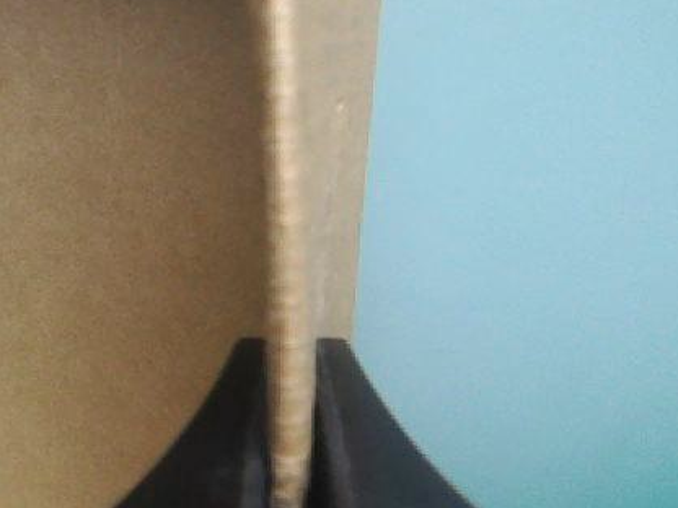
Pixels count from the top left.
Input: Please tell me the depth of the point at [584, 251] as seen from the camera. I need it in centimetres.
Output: 31.6 cm.
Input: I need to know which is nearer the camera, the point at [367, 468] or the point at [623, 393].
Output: The point at [367, 468].
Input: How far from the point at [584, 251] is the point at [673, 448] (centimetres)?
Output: 8.1 cm.
